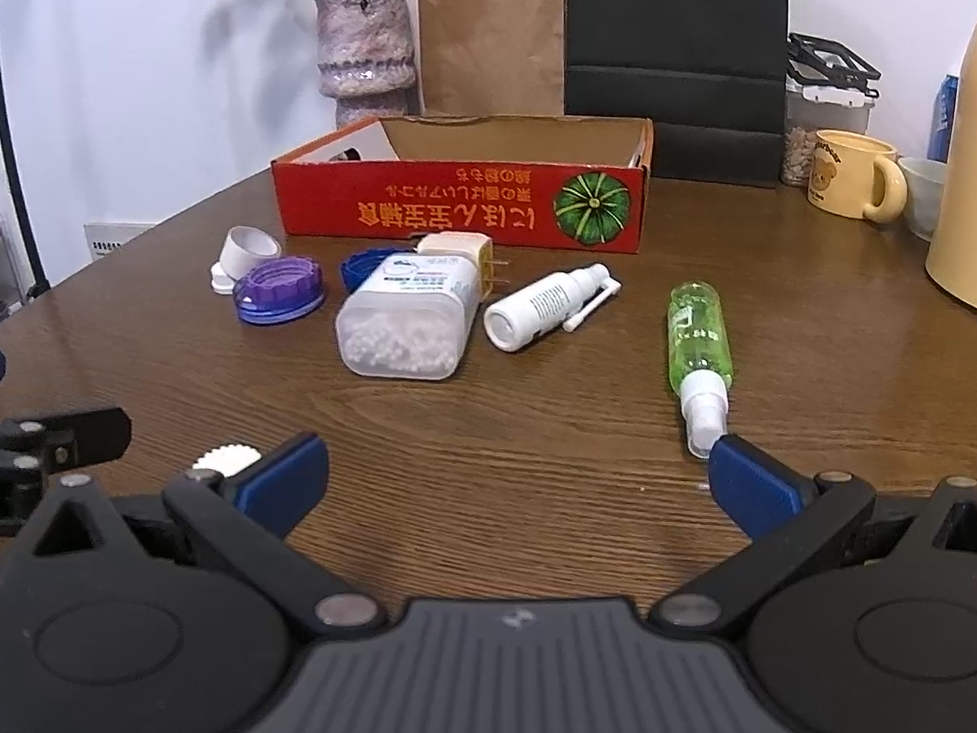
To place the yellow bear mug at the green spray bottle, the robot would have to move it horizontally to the left in the image.
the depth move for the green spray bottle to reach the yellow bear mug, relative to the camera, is farther
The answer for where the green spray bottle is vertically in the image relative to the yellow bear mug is down.
